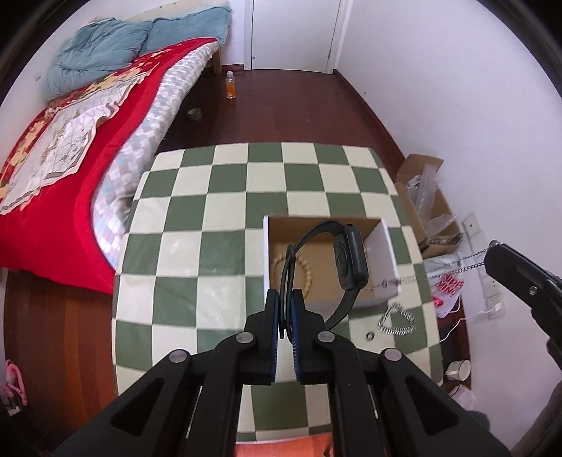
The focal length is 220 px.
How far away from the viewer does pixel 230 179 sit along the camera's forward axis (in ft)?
1.33

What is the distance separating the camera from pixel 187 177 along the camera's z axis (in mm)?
401

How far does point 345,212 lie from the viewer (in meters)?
0.39

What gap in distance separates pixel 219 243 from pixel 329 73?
2.41 meters

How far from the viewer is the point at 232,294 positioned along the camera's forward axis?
30.6 centimetres

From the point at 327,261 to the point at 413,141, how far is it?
42.75 inches

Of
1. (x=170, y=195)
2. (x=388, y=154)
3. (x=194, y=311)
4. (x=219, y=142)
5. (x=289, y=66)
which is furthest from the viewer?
(x=289, y=66)

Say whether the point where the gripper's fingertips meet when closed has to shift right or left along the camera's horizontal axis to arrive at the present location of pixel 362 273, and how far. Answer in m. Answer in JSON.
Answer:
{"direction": "right", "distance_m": 0.044}

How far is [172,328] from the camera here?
0.889 feet

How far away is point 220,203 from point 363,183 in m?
0.30

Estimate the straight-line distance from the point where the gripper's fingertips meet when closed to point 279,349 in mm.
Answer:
189

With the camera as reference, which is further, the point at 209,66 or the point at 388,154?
the point at 209,66

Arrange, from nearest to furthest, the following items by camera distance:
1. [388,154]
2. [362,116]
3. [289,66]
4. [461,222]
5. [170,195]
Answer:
[170,195]
[461,222]
[388,154]
[362,116]
[289,66]

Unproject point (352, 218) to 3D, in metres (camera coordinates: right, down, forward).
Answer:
(0.102, -0.030, 0.305)

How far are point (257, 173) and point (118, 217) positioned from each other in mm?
310

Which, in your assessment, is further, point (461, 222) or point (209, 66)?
point (209, 66)

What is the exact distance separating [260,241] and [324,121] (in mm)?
1276

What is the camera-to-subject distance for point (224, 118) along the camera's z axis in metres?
1.22

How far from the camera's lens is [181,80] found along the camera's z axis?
2.184 feet

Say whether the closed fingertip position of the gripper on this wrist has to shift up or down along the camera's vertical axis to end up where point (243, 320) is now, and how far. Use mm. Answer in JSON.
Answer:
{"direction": "down", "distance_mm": 82}

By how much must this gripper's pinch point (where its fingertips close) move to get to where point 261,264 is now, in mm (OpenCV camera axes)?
(-32, 6, 201)

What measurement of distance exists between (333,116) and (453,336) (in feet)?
5.01

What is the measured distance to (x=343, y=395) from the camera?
0.165 ft

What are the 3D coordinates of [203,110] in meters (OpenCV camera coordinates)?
(-0.557, -0.902, 1.261)

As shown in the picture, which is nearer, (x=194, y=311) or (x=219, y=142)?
(x=194, y=311)

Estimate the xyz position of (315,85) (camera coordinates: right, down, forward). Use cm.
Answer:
(29.8, -139.2, 159.3)

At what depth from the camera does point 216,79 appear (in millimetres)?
1562
